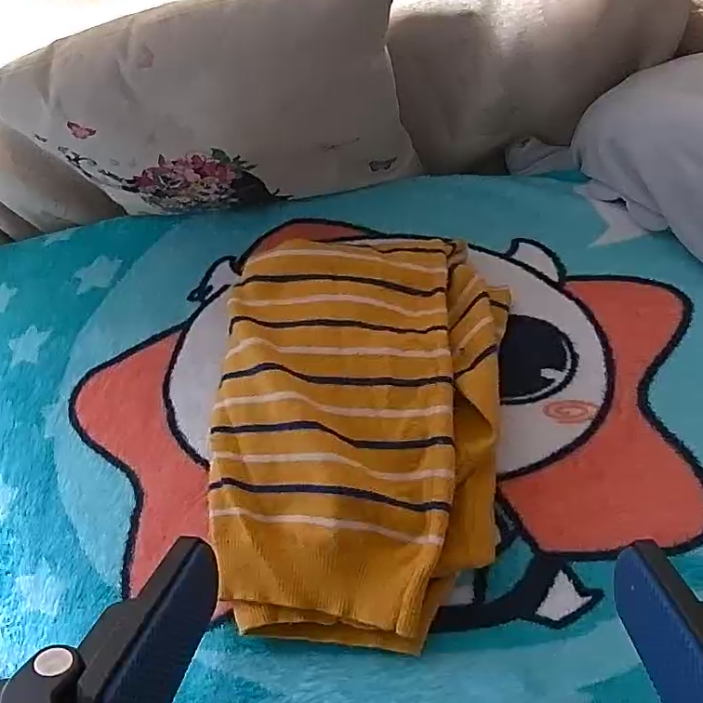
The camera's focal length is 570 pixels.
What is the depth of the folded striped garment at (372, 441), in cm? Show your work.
Actual span ≈ 19.3 cm
Edge pixels: (210, 427), (495, 452)
Span in the image = √((495 − 210)² + (452 − 427)²) = 286 px
Distance = focal length × actual span / span in the image = 570 × 19.3 / 286 = 38.5 cm
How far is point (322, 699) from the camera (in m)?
0.324
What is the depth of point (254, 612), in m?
0.331
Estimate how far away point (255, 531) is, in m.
0.339
